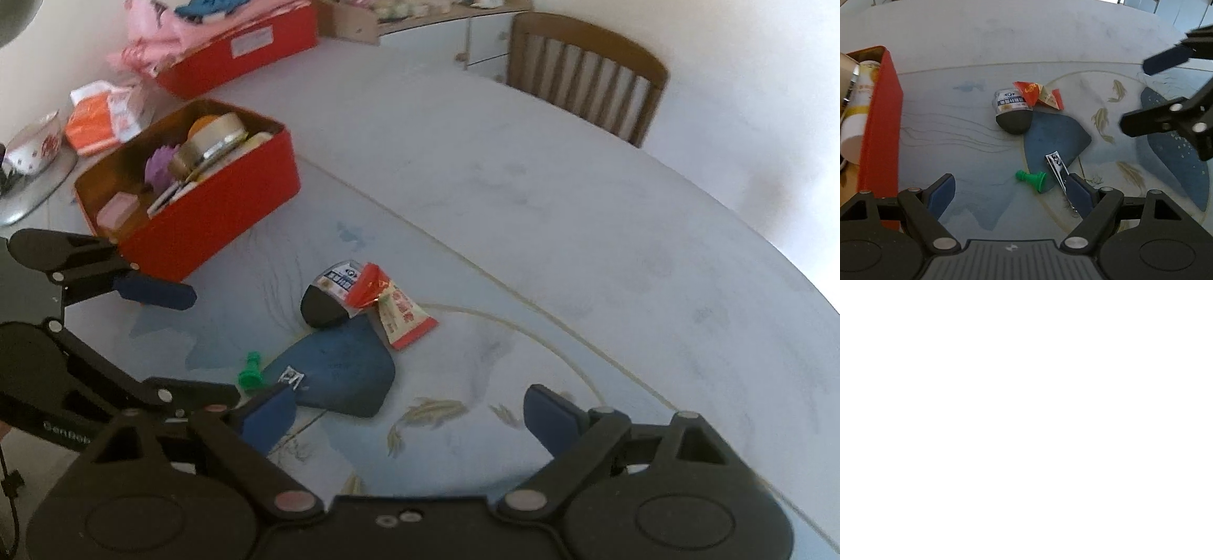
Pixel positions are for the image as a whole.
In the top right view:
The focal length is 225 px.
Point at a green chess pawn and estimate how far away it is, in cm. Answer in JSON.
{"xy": [1032, 179], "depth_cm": 17.7}
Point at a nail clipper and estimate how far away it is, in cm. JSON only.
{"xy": [1058, 165], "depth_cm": 18.9}
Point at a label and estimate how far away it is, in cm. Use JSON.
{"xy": [1013, 111], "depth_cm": 21.4}
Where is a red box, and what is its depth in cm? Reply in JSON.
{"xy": [880, 122], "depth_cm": 15.7}
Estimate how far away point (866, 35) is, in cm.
33.4
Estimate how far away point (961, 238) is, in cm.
15.1
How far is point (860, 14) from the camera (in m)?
0.401
